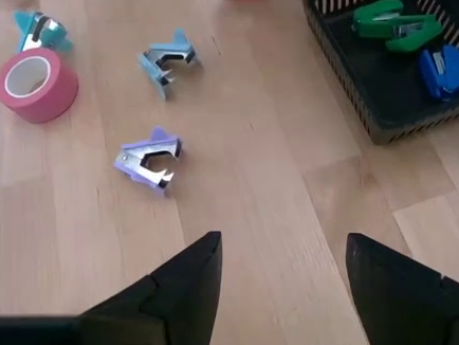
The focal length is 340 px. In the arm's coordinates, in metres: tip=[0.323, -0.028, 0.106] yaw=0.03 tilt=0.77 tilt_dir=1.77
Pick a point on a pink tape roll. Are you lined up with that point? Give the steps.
Pink tape roll: at (37, 80)
Where the gripper would land, going straight down: (301, 290)
Gap right in the picture: about -0.223 m
Gap up in the picture: about 0.178 m
Picture right, in the arm's axes = (cos(yaw), sin(yaw)) = (cos(0.03), sin(0.03)) = (1.000, 0.030)
Picture up, in the arm's axes = (-sin(yaw), cos(yaw)) = (-0.030, 1.000)
Move = gap right * picture right + gap up * picture up = -0.223 * (1.000, 0.030) + 0.178 * (-0.030, 1.000) = (-0.228, 0.171) m
Goal = tip + move = (0.323, -0.028) + (-0.228, 0.171) = (0.095, 0.143) m
Distance to move = sqrt((-0.228)^2 + 0.171^2) = 0.285 m
Lined up (within 0.02 m)? 0.285 >= 0.02, so no
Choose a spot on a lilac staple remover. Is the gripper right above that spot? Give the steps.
Lilac staple remover: at (164, 144)
Where the gripper would land, going straight down: (301, 290)
Gap right in the picture: about -0.095 m
Gap up in the picture: about 0.102 m
Picture right, in the arm's axes = (cos(yaw), sin(yaw)) = (cos(0.03), sin(0.03)) = (1.000, 0.030)
Picture up, in the arm's axes = (-sin(yaw), cos(yaw)) = (-0.030, 1.000)
Move = gap right * picture right + gap up * picture up = -0.095 * (1.000, 0.030) + 0.102 * (-0.030, 1.000) = (-0.098, 0.099) m
Goal = tip + move = (0.323, -0.028) + (-0.098, 0.099) = (0.225, 0.071) m
Distance to move = sqrt((-0.098)^2 + 0.099^2) = 0.139 m
Lined up (within 0.02 m)? 0.139 >= 0.02, so no
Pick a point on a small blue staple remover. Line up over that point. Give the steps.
Small blue staple remover: at (43, 32)
Where the gripper would land, going straight down: (301, 290)
Gap right in the picture: about -0.223 m
Gap up in the picture: about 0.227 m
Picture right, in the arm's axes = (cos(yaw), sin(yaw)) = (cos(0.03), sin(0.03)) = (1.000, 0.030)
Picture up, in the arm's axes = (-sin(yaw), cos(yaw)) = (-0.030, 1.000)
Move = gap right * picture right + gap up * picture up = -0.223 * (1.000, 0.030) + 0.227 * (-0.030, 1.000) = (-0.230, 0.220) m
Goal = tip + move = (0.323, -0.028) + (-0.230, 0.220) = (0.093, 0.192) m
Distance to move = sqrt((-0.230)^2 + 0.220^2) = 0.318 m
Already lined up (within 0.02 m)? 0.318 >= 0.02, so no
